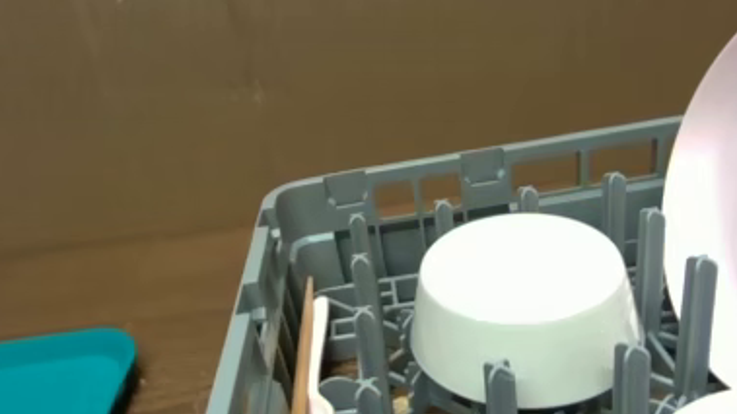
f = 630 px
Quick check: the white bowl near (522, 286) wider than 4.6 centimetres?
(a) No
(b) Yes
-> (b)
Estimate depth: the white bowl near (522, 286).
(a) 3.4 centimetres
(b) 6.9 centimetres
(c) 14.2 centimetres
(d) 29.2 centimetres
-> (d)
